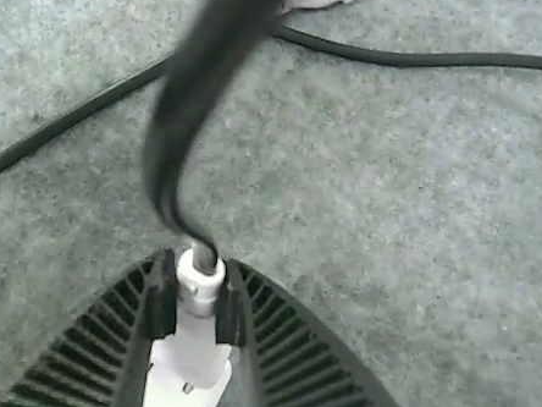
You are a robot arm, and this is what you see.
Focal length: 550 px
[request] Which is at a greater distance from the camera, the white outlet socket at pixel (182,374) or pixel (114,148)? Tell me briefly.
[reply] I'd go with pixel (114,148).
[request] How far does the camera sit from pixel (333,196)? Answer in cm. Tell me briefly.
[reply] Approximately 18.4 cm.
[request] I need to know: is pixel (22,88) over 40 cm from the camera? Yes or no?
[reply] no
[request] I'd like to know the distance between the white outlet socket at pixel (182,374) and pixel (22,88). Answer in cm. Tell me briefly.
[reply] It's about 11.4 cm.
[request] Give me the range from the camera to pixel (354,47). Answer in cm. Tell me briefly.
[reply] It's 19.7 cm away.
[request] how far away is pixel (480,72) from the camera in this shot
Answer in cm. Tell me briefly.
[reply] That's 20.1 cm.
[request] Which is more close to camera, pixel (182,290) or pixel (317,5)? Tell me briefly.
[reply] Pretty sure it's pixel (182,290).
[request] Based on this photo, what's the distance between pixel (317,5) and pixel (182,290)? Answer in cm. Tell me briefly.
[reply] About 12.5 cm apart.
